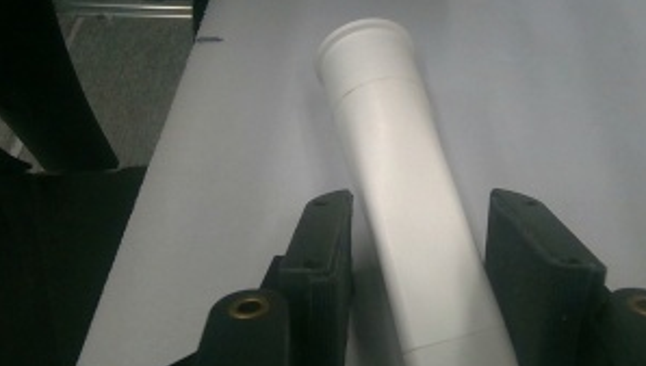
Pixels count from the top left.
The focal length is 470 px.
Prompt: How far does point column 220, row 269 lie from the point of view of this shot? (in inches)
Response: 4.7

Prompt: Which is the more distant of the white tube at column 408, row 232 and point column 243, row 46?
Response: point column 243, row 46

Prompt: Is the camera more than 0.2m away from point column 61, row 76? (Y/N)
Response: Y

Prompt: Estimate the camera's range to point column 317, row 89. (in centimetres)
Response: 14.7

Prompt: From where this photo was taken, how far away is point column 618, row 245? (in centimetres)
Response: 11.2

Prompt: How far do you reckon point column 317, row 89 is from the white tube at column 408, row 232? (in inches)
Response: 2.9

